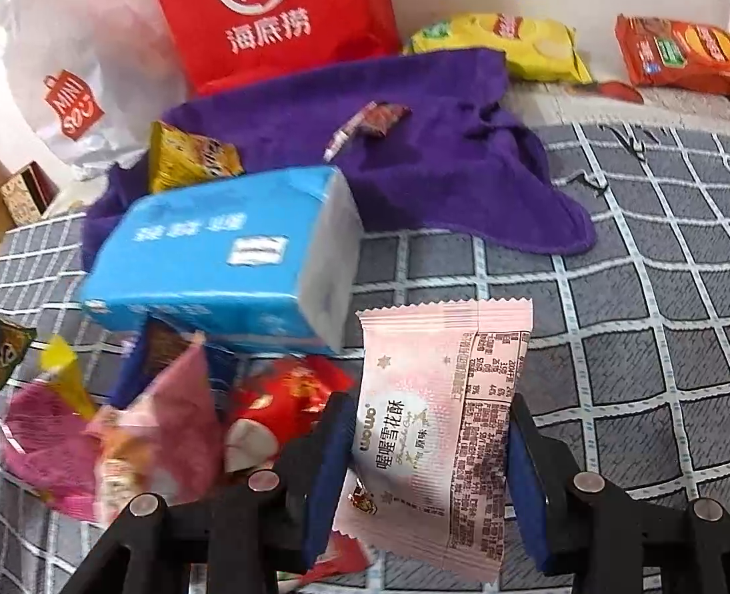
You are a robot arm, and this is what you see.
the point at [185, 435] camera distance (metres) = 0.13
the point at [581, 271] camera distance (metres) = 0.19
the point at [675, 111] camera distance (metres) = 0.28
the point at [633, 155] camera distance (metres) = 0.24
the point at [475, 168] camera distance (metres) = 0.21
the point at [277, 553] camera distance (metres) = 0.06
